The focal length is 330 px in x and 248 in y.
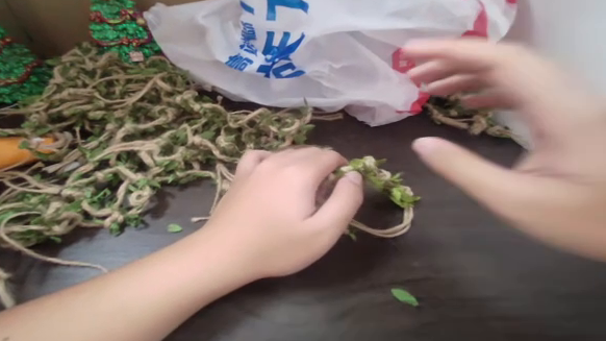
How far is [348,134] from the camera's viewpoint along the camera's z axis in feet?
1.168

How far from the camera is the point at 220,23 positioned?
263 mm

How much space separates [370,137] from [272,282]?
0.704 ft

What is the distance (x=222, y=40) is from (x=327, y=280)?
0.852ft

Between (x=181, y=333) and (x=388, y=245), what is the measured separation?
0.155 metres

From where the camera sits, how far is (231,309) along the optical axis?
21.6 cm

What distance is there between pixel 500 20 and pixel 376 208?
0.227 meters

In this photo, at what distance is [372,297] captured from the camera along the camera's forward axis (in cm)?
23.3

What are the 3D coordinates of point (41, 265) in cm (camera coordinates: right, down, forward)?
(-18.2, 8.7, 22.3)

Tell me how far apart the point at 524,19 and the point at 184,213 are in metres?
0.377

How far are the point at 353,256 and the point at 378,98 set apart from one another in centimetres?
18.5

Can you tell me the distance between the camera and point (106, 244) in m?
0.241

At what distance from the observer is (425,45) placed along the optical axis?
0.501ft

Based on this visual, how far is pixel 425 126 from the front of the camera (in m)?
0.377

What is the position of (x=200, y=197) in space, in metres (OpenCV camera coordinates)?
(-0.087, 0.029, 0.279)

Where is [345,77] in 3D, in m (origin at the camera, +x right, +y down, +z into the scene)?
(0.040, -0.117, 0.310)

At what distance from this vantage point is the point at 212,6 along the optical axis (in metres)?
0.241

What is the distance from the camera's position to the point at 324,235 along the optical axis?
20.0 centimetres
